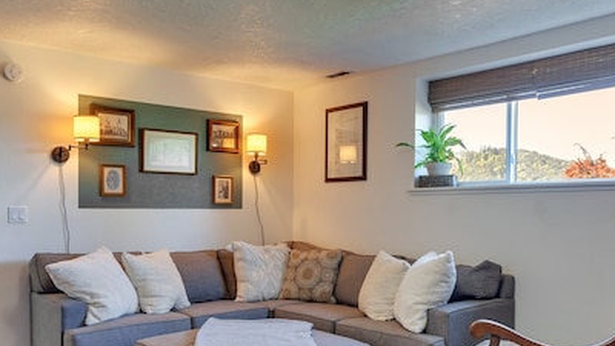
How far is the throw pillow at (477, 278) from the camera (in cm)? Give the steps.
Edges: (456, 280), (502, 280)
Actual span ≈ 29.8 cm
Span in pixels = 502 - 456 = 46 px
Focal length ≈ 550 px
Distance = focal length × actual span / span in pixels = 550 × 29.8 / 46 = 356.3 cm
